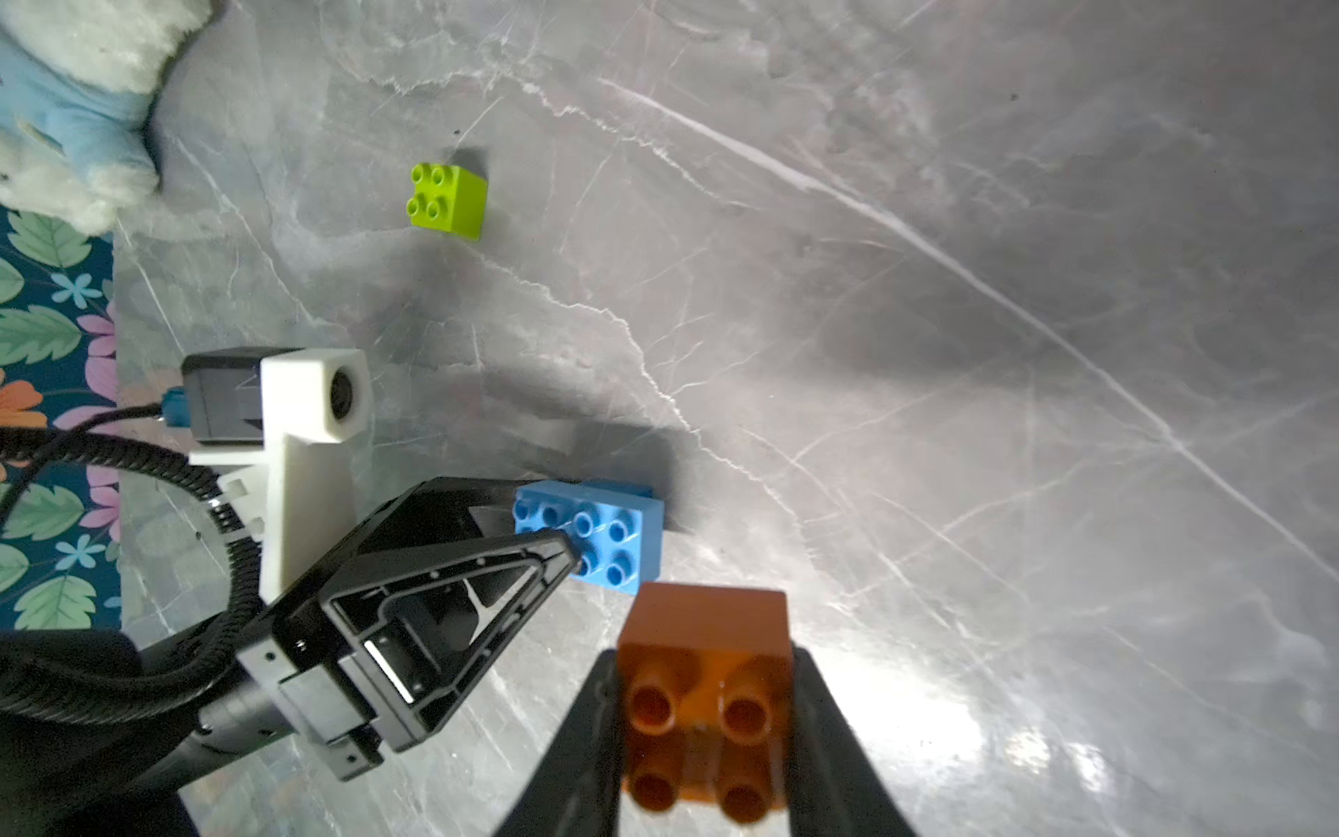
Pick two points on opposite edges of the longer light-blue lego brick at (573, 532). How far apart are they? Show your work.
Actual size ≈ 6.6 cm
Opposite edges: (514, 524), (661, 546)
Size in the image = sqrt((661 - 514)^2 + (546 - 524)^2) = 149 px
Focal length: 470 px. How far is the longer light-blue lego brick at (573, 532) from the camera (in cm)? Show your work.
Distance from the camera = focal length * actual size / size in the image = 470 * 6.6 / 149 = 20.8 cm
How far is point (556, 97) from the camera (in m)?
0.24
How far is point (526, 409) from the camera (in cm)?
25.3
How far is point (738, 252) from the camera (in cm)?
20.5
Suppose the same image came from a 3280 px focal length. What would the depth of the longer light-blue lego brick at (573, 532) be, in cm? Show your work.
Distance from the camera = focal length * actual size / size in the image = 3280 * 6.6 / 149 = 145.3 cm
